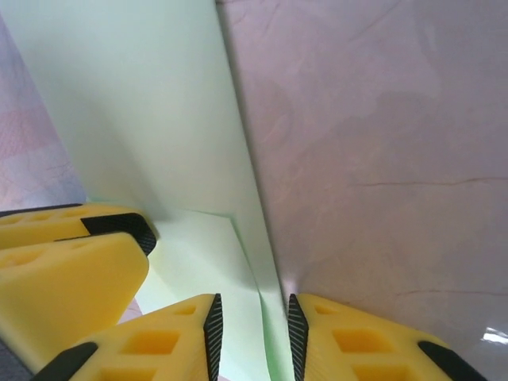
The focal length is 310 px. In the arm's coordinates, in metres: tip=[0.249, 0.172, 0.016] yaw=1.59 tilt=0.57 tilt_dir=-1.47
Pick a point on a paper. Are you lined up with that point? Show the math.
Paper: pixel (131, 75)
Going straight down, the gripper lands at: (269, 291)
Error right in the image ≈ -0.045 m
Error up in the image ≈ 0.063 m
Image right, in the arm's axes = (cos(yaw), sin(yaw)) = (cos(1.59), sin(1.59)) = (-0.019, 1.000)
Image up, in the arm's axes = (-sin(yaw), cos(yaw)) = (-1.000, -0.019)
Move = error right × image right + error up × image up = -0.045 × (-0.019, 1.000) + 0.063 × (-1.000, -0.019) = (-0.062, -0.046) m
Target = tip + move = (0.249, 0.172) + (-0.062, -0.046) = (0.187, 0.126) m
Distance to move = √((-0.062)² + (-0.046)²) = 0.077 m
Lined up (within 0.02 m)? 0.077 ≥ 0.02, so no
